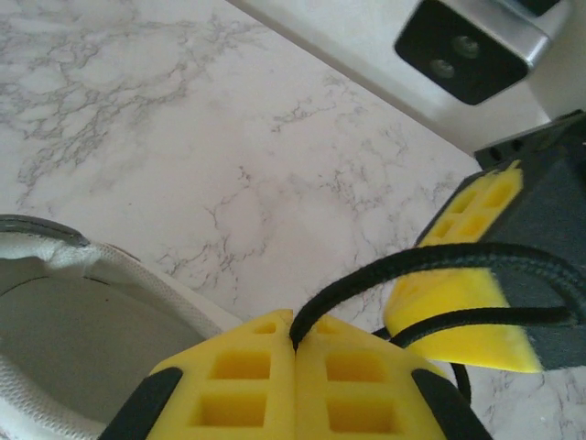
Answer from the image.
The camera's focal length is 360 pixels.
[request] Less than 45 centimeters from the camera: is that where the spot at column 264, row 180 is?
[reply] yep
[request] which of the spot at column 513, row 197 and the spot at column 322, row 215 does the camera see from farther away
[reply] spot at column 322, row 215
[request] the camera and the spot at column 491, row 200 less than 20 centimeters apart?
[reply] yep
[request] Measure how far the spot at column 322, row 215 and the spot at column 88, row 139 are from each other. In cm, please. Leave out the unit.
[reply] 17.0
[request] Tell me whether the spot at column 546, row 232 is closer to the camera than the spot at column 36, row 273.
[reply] yep
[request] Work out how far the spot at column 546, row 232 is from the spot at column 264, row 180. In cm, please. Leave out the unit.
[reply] 20.8
